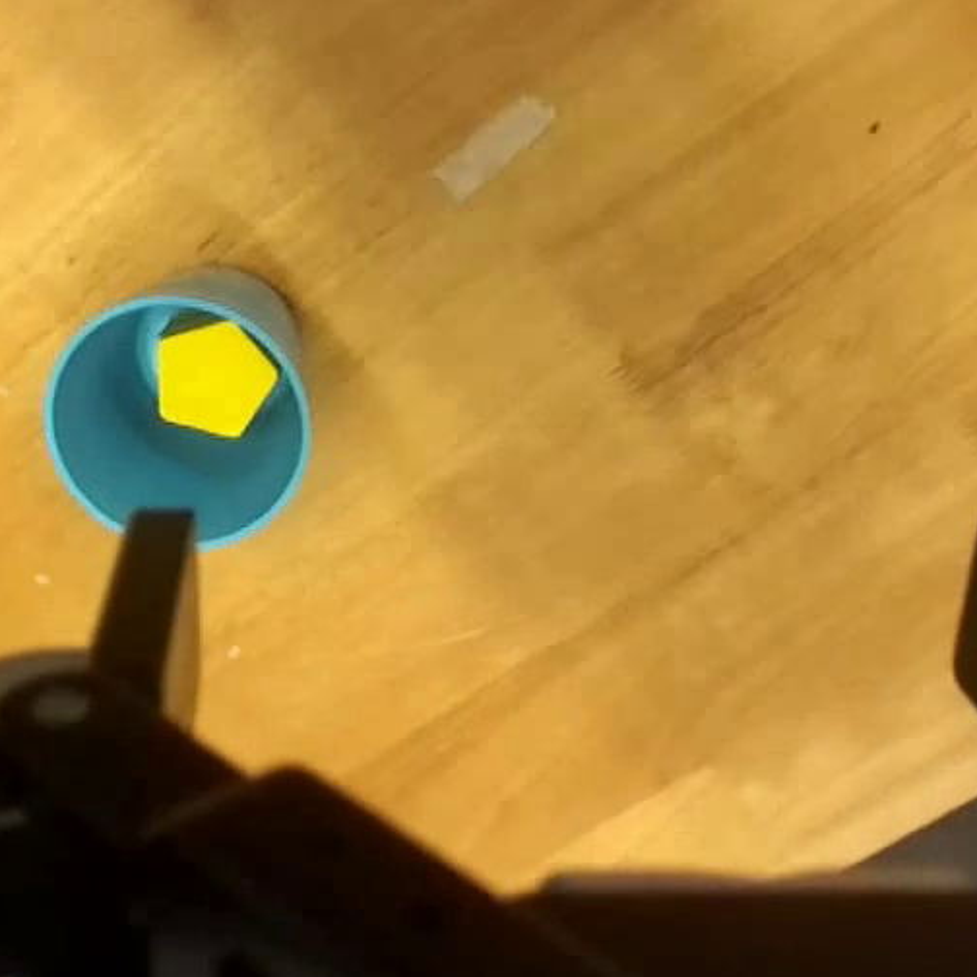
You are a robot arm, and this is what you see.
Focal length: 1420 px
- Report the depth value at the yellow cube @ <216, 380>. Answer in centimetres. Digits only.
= 46.0
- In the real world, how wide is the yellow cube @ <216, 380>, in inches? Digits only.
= 1.6
